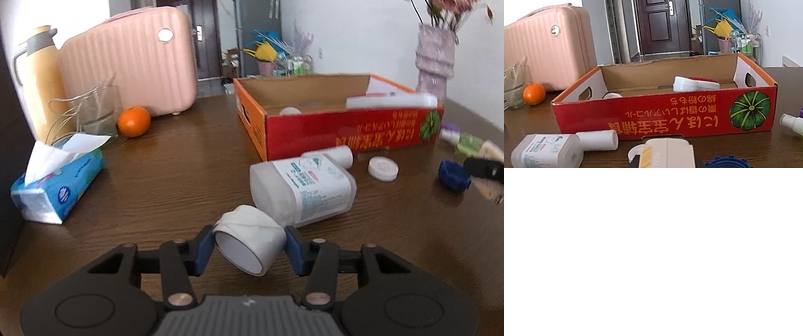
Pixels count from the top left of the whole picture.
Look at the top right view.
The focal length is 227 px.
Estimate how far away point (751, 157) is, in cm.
26.3
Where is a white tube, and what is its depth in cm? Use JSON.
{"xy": [599, 141], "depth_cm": 29.8}
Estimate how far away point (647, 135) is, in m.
0.321
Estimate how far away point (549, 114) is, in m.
0.464
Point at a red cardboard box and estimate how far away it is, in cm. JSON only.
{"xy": [666, 113], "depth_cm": 30.3}
